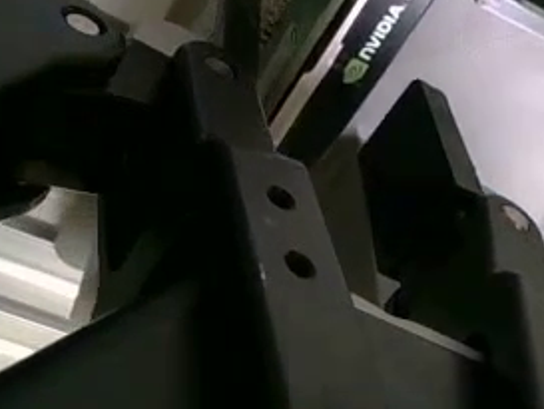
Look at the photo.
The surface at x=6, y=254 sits 26.9 centimeters from the camera.
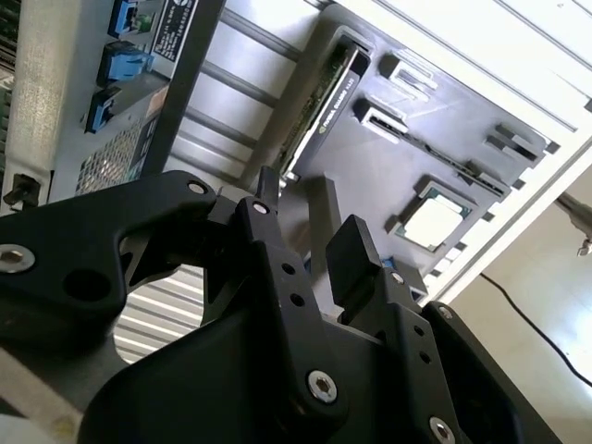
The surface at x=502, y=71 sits 28.2 centimeters from the camera.
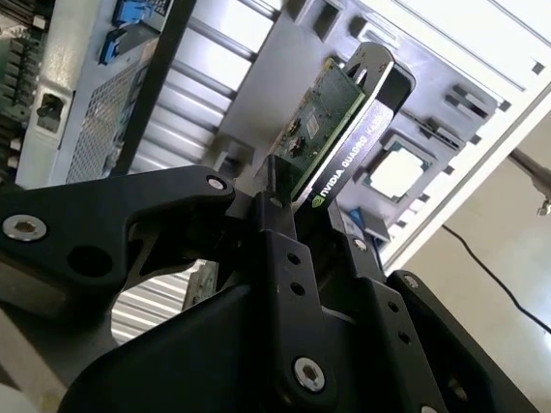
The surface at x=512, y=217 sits 147.3 centimeters from the camera.
